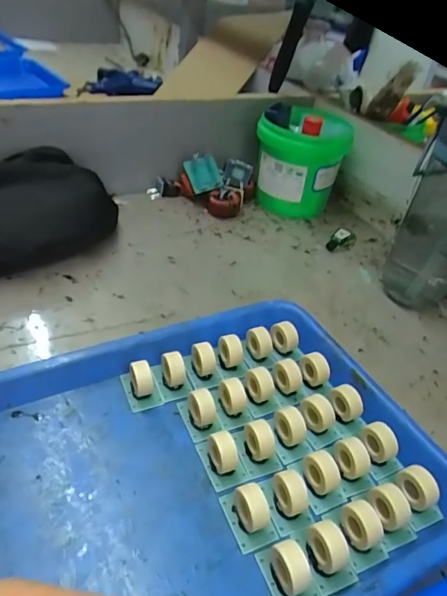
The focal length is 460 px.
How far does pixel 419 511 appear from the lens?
315mm

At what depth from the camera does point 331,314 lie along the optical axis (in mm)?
486

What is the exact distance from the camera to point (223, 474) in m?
0.323

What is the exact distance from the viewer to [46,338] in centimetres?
41.5

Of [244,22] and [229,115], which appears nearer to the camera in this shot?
[229,115]

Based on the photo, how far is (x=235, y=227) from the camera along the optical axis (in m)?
0.604

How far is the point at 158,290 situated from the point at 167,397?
0.139 m

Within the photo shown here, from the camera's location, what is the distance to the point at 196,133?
66.2 cm

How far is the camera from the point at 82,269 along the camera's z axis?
19.45 inches

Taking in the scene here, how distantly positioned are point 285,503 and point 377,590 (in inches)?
2.83

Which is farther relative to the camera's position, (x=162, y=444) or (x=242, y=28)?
(x=242, y=28)

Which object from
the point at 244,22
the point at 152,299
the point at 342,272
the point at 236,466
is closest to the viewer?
the point at 236,466

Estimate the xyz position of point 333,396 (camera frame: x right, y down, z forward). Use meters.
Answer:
(0.089, 0.080, 0.371)

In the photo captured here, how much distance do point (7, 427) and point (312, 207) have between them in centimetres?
46.2

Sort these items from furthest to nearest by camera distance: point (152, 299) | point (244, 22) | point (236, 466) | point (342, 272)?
1. point (244, 22)
2. point (342, 272)
3. point (152, 299)
4. point (236, 466)

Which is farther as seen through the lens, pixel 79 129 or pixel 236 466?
pixel 79 129

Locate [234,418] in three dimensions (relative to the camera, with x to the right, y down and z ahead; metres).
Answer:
(0.009, 0.096, 0.366)

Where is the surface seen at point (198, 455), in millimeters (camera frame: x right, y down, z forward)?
(-18, 115, 335)

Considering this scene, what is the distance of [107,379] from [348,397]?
0.642 feet

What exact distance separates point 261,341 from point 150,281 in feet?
0.487

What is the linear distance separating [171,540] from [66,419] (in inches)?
4.79

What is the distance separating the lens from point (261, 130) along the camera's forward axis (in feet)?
1.995

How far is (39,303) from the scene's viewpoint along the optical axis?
1.485 ft
